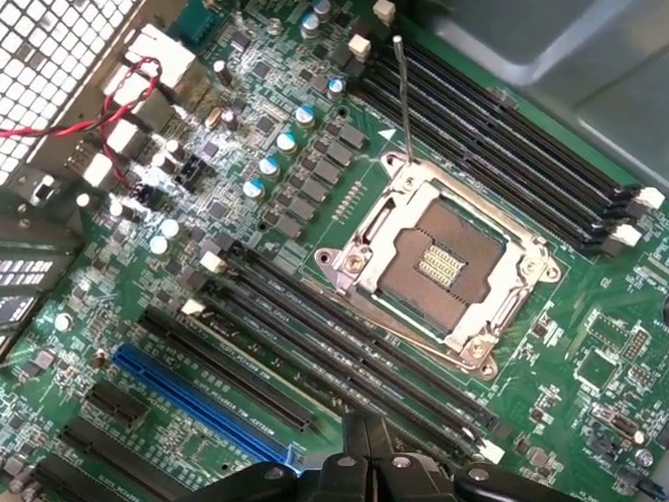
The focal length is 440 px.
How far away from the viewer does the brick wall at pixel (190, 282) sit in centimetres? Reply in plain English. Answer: I don't see any brick wall in this image.
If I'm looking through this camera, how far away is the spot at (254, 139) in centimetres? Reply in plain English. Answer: Along the camera's viewing axis, the spot at (254, 139) is 21.1 cm out.
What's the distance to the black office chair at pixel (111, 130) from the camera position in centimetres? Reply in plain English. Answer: I don't see a black office chair.
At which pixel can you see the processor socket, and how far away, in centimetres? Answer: (438, 261), 21.2 cm
